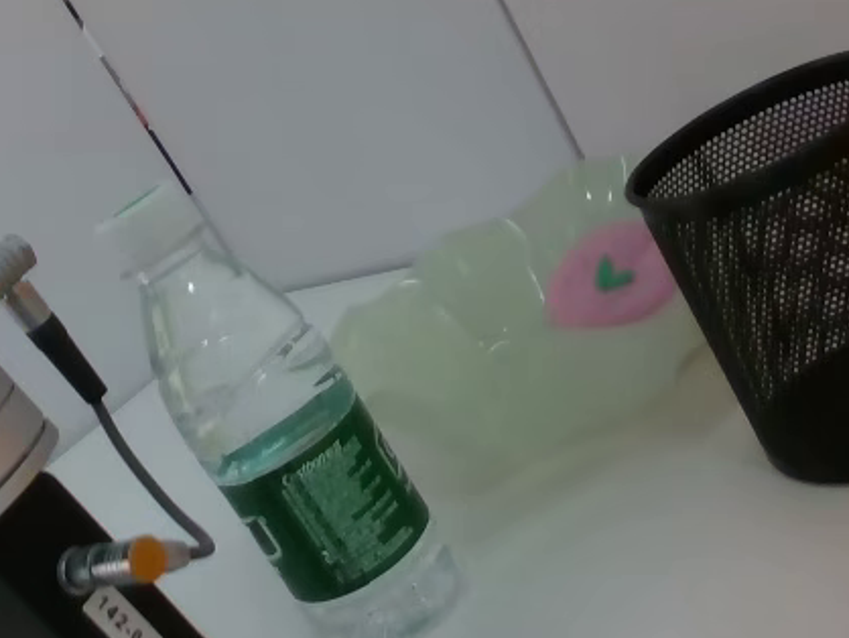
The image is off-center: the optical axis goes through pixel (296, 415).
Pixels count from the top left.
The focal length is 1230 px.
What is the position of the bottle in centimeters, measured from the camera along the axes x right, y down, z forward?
(-1.1, -0.4, 40.6)
